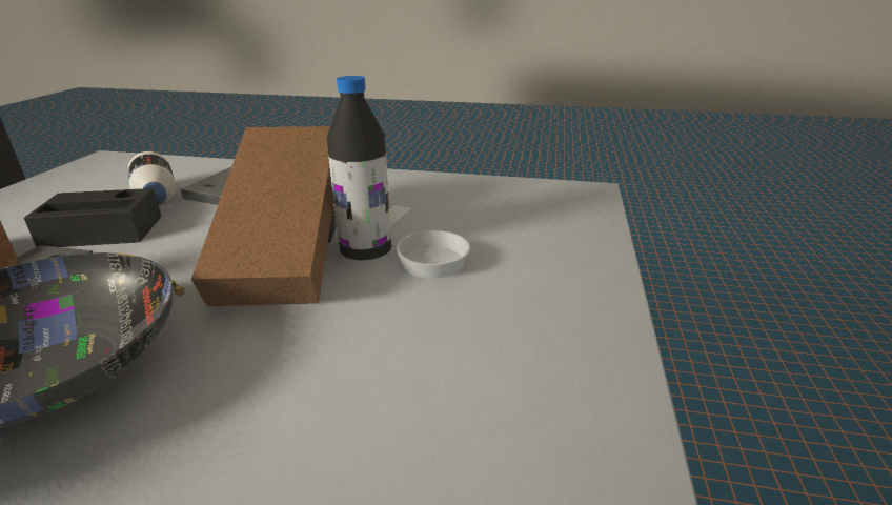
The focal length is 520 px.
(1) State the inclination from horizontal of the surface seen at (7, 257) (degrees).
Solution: 90
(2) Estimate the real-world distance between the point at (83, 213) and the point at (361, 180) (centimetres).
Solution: 36.5
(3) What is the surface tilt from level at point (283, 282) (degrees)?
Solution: 70
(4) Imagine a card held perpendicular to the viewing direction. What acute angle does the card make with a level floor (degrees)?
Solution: 62
